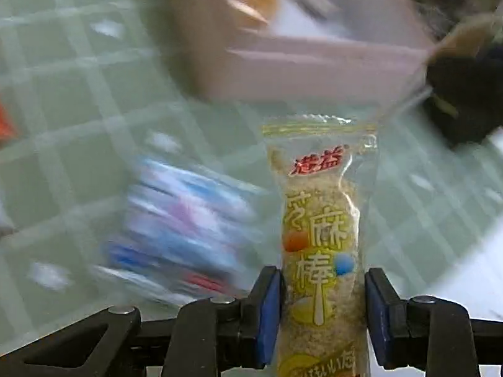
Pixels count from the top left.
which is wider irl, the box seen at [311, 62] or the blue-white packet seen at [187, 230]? box
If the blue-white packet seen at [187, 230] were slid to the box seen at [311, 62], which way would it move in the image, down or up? up
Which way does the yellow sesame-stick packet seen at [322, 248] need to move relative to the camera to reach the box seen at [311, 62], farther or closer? farther
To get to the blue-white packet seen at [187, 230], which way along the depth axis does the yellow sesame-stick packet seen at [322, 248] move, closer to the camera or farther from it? farther
